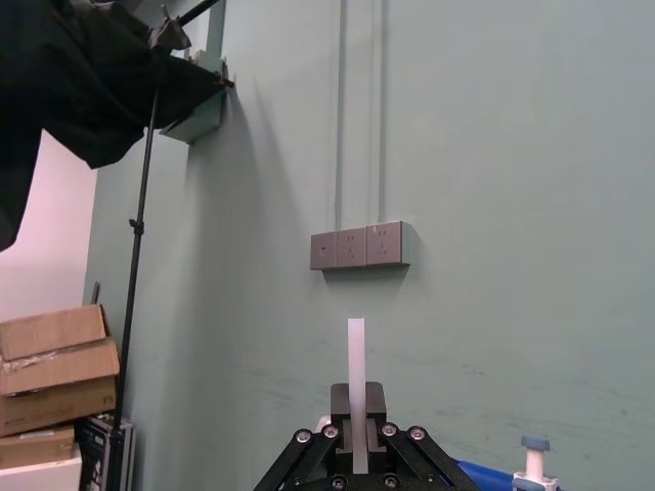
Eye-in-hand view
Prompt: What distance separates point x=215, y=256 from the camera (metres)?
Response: 1.35 metres

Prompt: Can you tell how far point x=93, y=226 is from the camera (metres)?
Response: 2.33 metres

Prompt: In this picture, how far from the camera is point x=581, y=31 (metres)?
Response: 0.65 metres

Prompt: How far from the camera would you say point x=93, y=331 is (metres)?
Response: 1.66 metres

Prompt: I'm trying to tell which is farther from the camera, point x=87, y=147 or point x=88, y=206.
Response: point x=88, y=206

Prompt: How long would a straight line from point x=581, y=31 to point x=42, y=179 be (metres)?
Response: 2.55 metres

